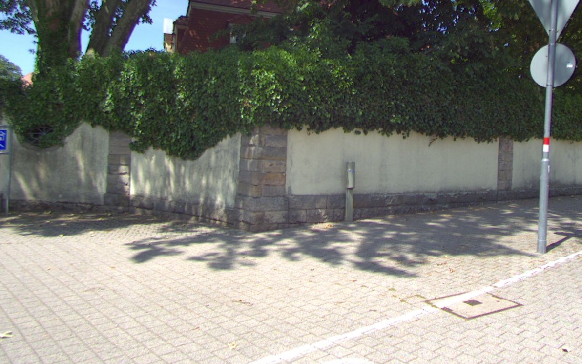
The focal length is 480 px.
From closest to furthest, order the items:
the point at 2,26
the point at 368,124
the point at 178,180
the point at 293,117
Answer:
1. the point at 293,117
2. the point at 368,124
3. the point at 178,180
4. the point at 2,26

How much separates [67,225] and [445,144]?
7699 mm

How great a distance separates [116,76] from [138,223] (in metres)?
3.29

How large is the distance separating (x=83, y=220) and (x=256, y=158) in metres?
3.89

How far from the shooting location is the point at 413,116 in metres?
9.55

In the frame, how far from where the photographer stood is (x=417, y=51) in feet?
37.3

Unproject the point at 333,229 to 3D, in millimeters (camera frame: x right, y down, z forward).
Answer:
(728, 772, 8220)

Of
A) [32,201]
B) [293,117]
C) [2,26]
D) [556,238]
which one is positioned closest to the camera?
[556,238]

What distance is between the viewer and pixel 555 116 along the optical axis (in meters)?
12.2

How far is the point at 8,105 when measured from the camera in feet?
36.1

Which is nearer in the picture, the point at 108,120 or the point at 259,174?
the point at 259,174

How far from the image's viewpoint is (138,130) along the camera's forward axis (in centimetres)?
1026

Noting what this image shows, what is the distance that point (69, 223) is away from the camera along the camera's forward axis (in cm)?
935

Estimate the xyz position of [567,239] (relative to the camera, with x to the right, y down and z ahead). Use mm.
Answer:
(4235, 851, 7301)

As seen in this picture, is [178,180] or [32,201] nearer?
[178,180]

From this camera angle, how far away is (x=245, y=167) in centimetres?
848

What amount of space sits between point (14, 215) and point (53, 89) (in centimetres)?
277

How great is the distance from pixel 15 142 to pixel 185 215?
4500 mm

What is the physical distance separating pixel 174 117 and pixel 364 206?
4.13 meters

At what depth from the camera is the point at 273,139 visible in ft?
27.2

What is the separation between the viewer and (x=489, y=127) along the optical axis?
1078 centimetres

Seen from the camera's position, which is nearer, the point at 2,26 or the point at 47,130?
the point at 47,130

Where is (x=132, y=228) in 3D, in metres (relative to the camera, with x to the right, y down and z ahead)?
(-2.73, 0.77, 8.61)
